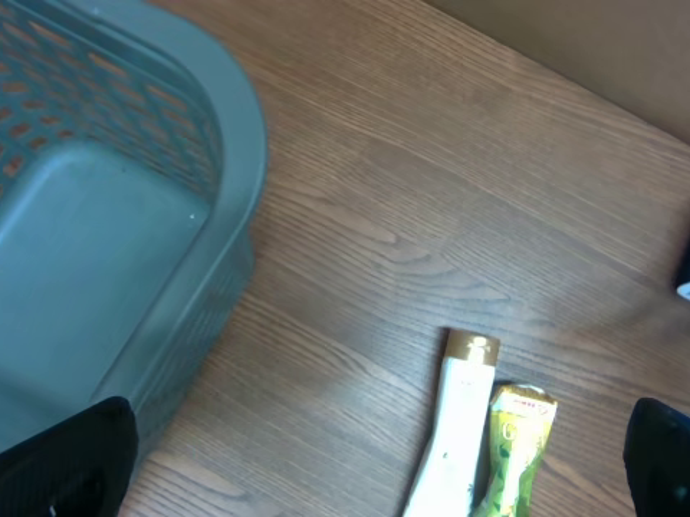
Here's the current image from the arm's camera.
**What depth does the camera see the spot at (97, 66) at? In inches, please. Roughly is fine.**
10 inches.

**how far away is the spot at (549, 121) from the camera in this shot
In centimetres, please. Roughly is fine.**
50 centimetres.

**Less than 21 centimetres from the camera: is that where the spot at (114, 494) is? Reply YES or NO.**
YES.

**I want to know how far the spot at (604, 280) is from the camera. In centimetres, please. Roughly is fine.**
47 centimetres.

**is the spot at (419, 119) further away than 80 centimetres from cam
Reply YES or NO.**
NO.

